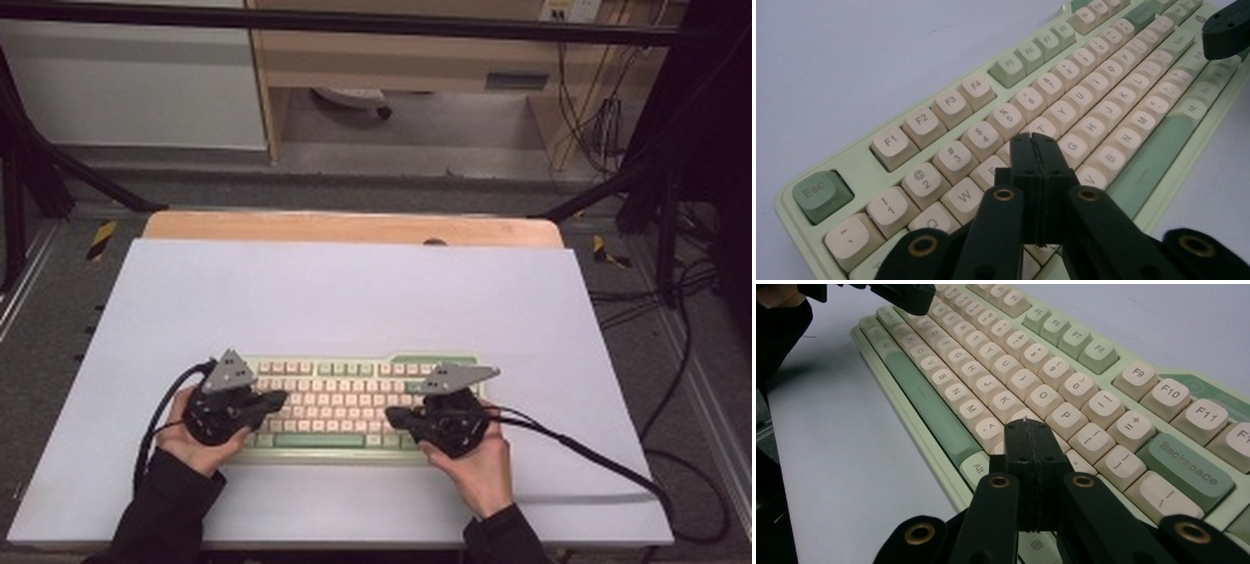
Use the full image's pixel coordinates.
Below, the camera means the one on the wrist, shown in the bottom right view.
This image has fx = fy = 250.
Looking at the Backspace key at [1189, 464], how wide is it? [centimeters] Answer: 1.8 cm
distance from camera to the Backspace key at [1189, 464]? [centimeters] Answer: 11.3 cm
